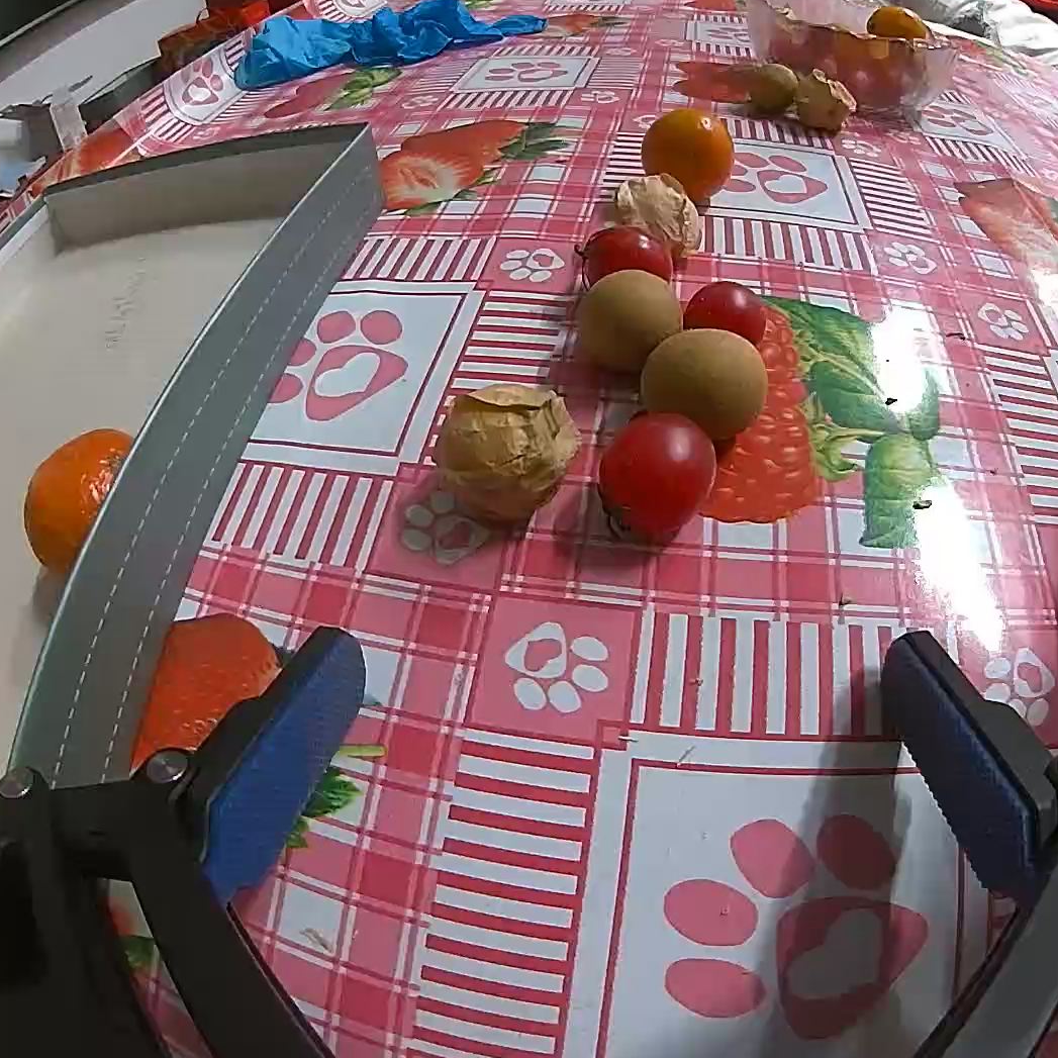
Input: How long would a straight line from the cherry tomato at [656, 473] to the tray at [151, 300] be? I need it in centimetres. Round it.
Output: Around 20 cm.
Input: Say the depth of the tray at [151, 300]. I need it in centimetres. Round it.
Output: Around 18 cm.
